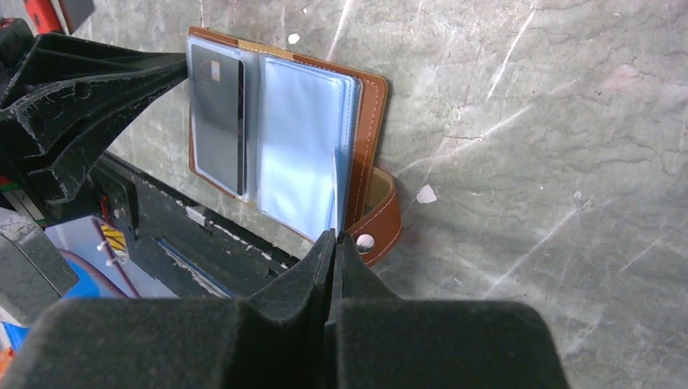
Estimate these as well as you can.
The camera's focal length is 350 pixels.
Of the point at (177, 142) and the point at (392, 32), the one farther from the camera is the point at (177, 142).
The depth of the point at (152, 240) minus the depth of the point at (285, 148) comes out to 17.2 centimetres.
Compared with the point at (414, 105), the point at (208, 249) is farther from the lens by 15.5 centimetres.
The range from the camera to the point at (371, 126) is 16.5 centimetres.
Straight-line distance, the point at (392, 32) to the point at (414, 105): 3.2 centimetres.
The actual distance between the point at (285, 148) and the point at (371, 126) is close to 5.9 centimetres.
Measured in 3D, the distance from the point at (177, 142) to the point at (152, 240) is 14.0 centimetres.
